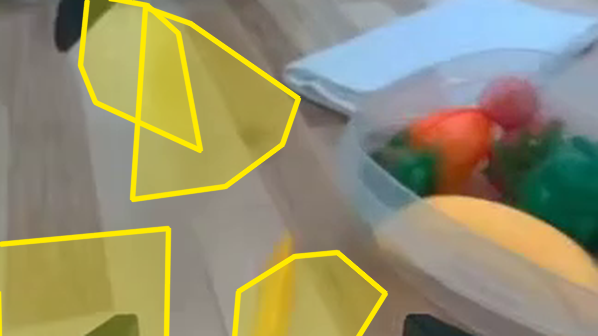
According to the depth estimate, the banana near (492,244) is 22.1 cm from the camera.
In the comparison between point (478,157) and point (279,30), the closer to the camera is point (478,157).
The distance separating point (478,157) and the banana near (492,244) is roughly 8.8 cm.
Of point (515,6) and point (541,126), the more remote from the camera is point (515,6).
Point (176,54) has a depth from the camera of 44.1 cm.
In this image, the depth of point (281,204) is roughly 30.6 cm.
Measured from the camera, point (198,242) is 27.7 cm away.
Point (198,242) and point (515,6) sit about 36.8 cm from each other.
